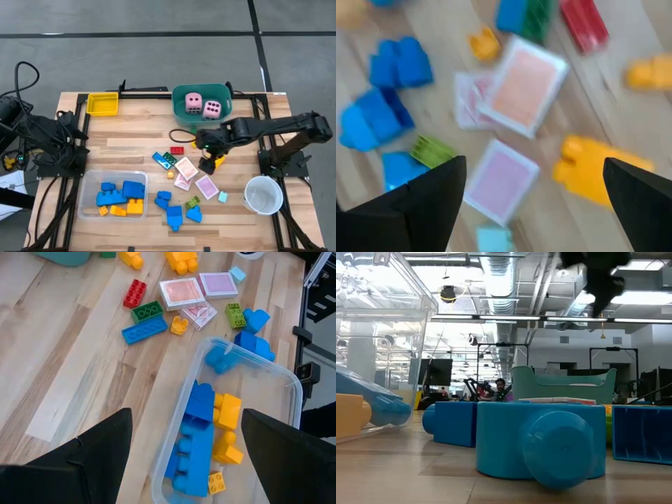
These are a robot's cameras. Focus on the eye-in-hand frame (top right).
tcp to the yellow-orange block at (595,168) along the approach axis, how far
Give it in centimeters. ~11.9 centimeters
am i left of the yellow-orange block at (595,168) yes
